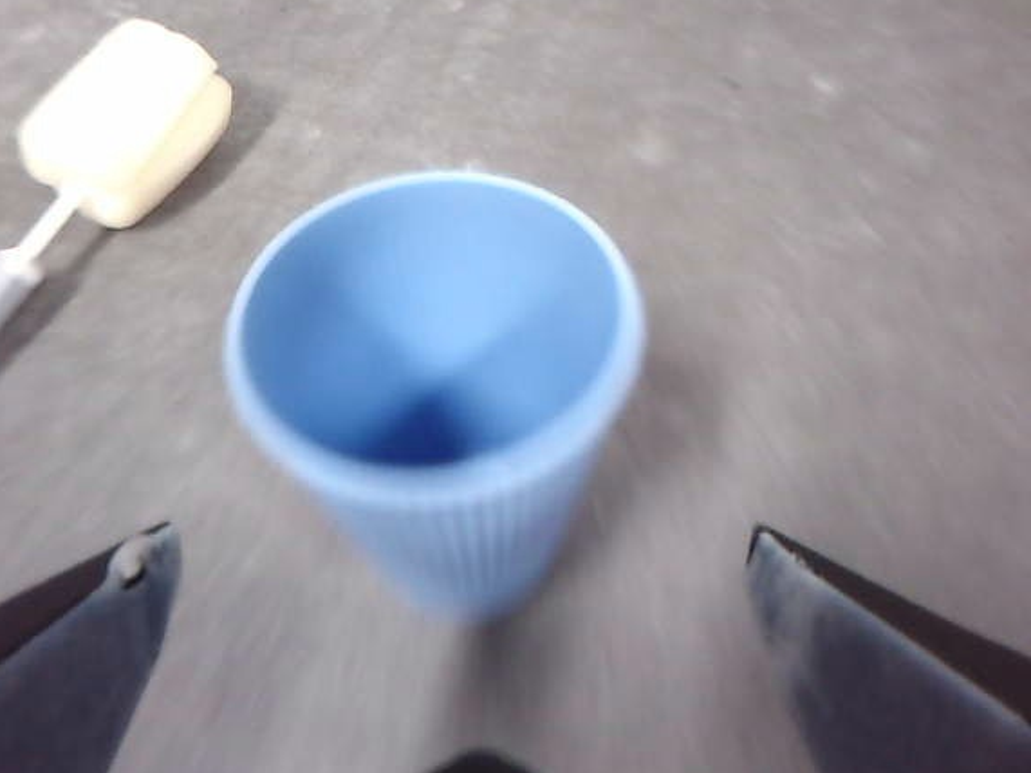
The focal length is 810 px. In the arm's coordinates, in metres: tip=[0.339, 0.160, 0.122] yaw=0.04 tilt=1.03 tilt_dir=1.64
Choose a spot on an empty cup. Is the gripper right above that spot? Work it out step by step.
Empty cup: pixel (437, 381)
Spot straight below the gripper: (477, 731)
Offset right in the image ≈ -0.010 m
Offset up in the image ≈ 0.073 m
Image right, in the arm's axes = (cos(yaw), sin(yaw)) = (cos(0.04), sin(0.04)) = (0.999, 0.040)
Image up, in the arm's axes = (-sin(yaw), cos(yaw)) = (-0.040, 0.999)
Move = offset right * image right + offset up * image up = -0.010 * (0.999, 0.040) + 0.073 * (-0.040, 0.999) = (-0.013, 0.073) m
Goal = tip + move = (0.339, 0.160) + (-0.013, 0.073) = (0.326, 0.233) m
Length of the move = sqrt((-0.013)^2 + 0.073^2) = 0.074 m
Lined up (within 0.02 m)? 0.074 >= 0.02, so no
